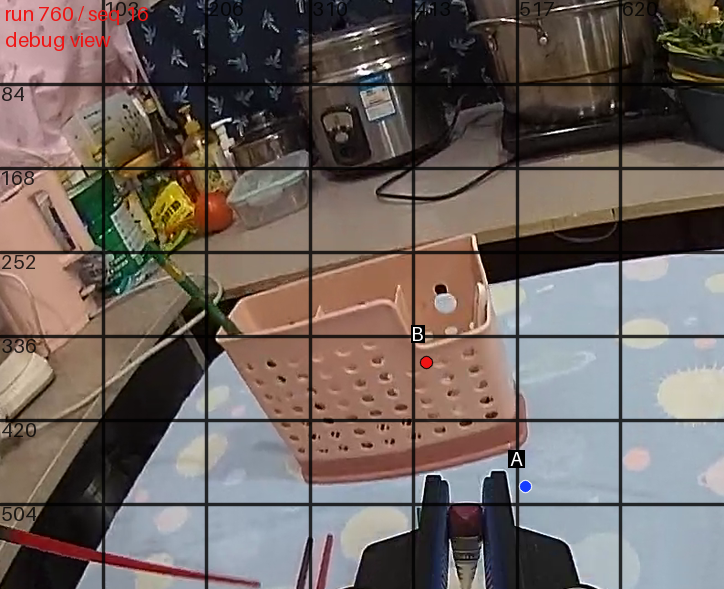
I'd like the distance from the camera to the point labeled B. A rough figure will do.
Roughly 357 mm.
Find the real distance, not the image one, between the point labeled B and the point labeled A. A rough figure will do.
Roughly 107 mm.
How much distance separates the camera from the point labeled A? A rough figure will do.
Roughly 350 mm.
